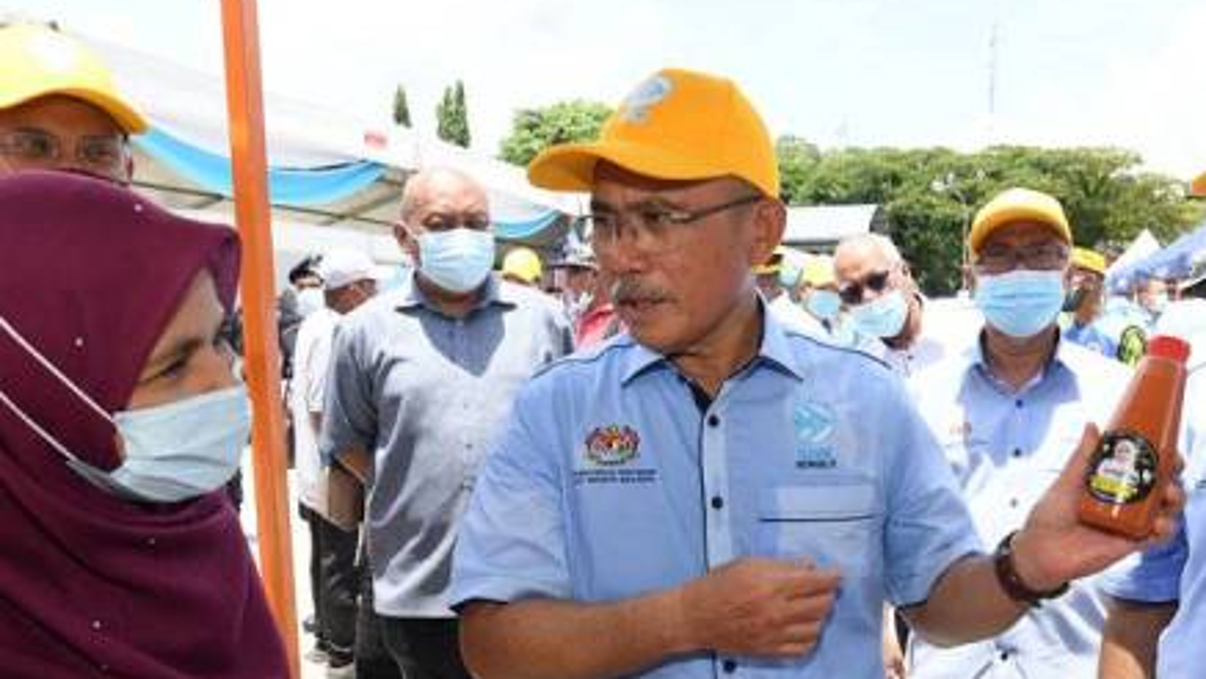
1. Does the bottle of orange sauce @ (x=1138, y=445) stretch wider than 100 millimeters? (Y/N)
N
